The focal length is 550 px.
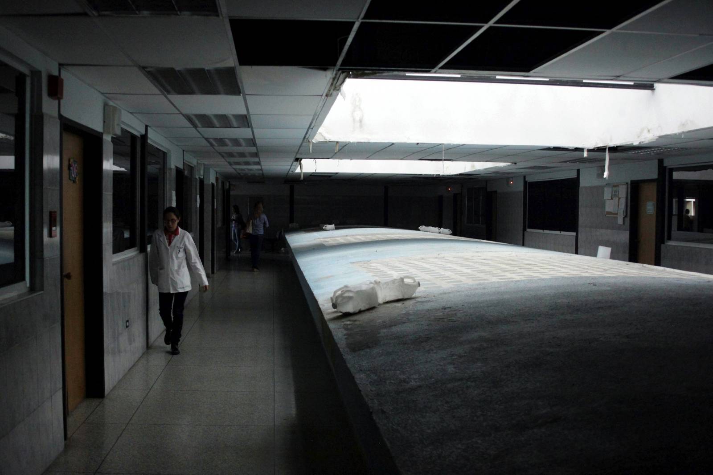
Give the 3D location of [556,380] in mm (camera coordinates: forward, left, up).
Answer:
(1692, -612, -437)

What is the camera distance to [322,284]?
390 centimetres

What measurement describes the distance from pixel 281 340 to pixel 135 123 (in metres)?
2.69

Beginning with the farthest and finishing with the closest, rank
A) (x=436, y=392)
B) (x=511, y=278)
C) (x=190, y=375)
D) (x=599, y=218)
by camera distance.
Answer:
(x=599, y=218)
(x=190, y=375)
(x=511, y=278)
(x=436, y=392)

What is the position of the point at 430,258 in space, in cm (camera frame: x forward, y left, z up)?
(533, -71, -20)

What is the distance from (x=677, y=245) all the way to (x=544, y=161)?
2822mm

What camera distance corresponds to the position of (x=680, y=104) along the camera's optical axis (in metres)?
6.29

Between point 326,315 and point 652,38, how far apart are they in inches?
93.2

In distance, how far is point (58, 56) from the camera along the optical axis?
3178 millimetres

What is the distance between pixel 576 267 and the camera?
453 centimetres

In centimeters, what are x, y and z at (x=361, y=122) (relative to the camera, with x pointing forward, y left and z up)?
(746, -6, 155)

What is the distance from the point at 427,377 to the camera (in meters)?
1.84

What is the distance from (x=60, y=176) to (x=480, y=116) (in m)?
5.88

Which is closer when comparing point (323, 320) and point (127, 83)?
point (323, 320)

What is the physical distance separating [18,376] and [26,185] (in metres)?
0.98

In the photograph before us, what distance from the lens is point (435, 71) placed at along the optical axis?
365 centimetres

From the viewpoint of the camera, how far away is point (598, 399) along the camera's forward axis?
1535mm

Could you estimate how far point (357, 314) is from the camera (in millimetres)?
2887

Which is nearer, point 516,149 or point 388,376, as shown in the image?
point 388,376

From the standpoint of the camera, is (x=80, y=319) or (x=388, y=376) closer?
(x=388, y=376)

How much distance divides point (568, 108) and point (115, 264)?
249 inches

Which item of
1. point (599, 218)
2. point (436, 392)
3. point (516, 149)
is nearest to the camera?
point (436, 392)

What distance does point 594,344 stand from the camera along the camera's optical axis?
2.04m
